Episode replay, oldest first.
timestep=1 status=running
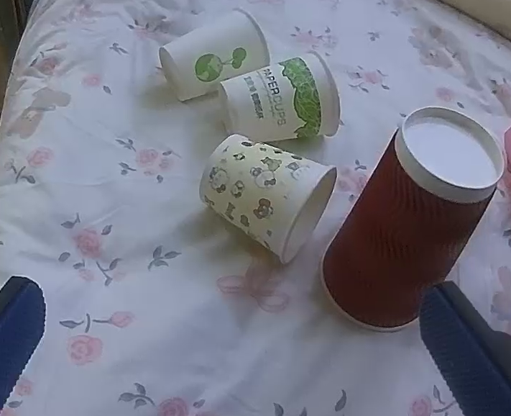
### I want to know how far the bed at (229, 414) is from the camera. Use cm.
23.1 cm.

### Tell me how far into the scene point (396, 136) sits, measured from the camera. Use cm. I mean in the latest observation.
21.0 cm.

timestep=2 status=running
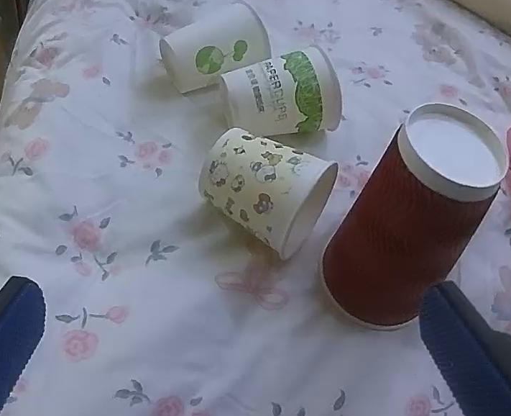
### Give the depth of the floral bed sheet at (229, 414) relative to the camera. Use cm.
22.8 cm.

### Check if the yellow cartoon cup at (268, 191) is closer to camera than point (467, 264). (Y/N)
Y.

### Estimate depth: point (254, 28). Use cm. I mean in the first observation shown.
35.9 cm.

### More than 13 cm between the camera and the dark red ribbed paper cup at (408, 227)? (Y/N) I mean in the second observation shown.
Y.

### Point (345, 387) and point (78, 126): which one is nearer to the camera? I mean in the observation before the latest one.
Point (345, 387).

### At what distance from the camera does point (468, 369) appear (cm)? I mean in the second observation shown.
8.5 cm.

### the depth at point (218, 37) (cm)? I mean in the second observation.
34.8 cm.

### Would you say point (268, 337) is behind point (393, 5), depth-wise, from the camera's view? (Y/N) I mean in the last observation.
N.

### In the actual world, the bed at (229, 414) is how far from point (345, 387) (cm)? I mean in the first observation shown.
7.0 cm.

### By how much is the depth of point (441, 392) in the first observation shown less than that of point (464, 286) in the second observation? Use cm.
4.6 cm.

